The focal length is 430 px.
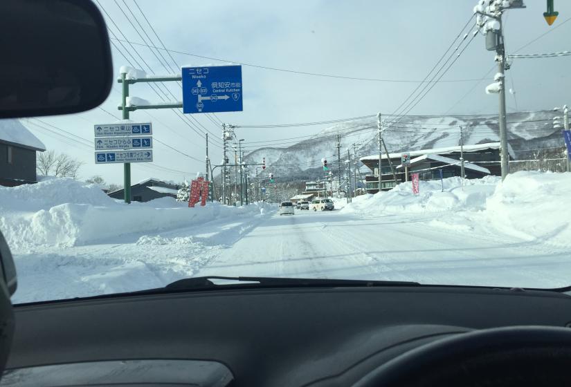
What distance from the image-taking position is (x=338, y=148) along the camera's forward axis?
7038cm

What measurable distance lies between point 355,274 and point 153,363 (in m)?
6.24

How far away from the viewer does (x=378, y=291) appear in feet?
10.3

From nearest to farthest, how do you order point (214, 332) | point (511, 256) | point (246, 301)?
point (214, 332) → point (246, 301) → point (511, 256)

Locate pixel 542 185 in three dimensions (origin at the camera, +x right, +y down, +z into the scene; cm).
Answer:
(1045, -32, 1738)

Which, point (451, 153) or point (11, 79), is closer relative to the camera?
point (11, 79)

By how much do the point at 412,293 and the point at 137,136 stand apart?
1979 centimetres

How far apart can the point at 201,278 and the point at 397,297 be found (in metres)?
1.75

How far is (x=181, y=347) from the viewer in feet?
7.33

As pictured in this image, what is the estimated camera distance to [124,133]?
20.7m

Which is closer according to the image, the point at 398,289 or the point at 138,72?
the point at 398,289

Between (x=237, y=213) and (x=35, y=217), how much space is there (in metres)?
27.9

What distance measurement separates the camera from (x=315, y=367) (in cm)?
181

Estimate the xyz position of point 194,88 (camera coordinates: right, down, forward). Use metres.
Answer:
(-3.77, -4.39, 17.73)

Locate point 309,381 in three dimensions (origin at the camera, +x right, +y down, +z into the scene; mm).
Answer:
(91, 732, 1656)

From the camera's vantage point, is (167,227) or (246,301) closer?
(246,301)

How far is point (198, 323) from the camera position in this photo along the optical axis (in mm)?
2525

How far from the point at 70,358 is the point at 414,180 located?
3827cm

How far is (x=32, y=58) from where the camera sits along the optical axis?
71.7 inches

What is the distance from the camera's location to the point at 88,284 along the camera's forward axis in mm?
7195

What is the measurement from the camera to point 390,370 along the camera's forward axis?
3.80 ft

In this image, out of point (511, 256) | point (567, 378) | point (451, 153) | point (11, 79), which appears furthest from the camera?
point (451, 153)

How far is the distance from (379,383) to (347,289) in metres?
2.07
